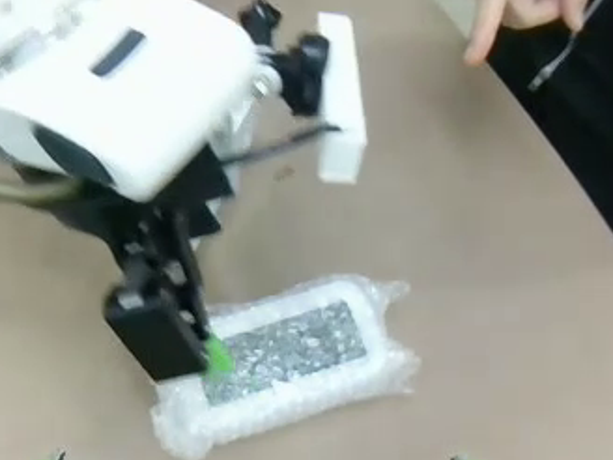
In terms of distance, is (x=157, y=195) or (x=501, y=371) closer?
(x=157, y=195)

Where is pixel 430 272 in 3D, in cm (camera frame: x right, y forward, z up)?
(9.7, 52.3, -3.2)

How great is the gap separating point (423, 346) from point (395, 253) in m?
0.077

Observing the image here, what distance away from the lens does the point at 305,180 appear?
54.7cm

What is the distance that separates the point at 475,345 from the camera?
1.639 feet

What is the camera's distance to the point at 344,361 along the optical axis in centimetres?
42.7

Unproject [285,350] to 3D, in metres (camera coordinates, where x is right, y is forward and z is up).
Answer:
(-0.013, 0.425, -0.076)

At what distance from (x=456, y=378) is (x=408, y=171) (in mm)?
177

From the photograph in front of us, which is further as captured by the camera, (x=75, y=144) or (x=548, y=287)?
(x=548, y=287)

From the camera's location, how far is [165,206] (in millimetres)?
287

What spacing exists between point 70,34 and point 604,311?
18.68 inches

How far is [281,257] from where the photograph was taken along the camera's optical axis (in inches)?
20.19

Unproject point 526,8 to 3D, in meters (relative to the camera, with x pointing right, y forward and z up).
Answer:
(0.158, 0.449, 0.157)

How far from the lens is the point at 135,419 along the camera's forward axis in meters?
0.443

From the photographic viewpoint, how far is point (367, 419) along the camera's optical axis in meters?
0.463

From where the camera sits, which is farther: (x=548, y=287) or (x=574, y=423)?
(x=548, y=287)

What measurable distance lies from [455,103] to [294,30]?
16.3cm

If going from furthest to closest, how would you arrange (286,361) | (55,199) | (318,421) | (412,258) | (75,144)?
1. (412,258)
2. (318,421)
3. (286,361)
4. (55,199)
5. (75,144)

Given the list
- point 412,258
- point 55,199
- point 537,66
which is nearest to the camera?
point 55,199

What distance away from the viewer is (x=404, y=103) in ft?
1.960

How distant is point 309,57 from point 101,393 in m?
0.301

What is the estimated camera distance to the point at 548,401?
0.485 m

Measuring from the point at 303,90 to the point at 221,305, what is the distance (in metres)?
0.263
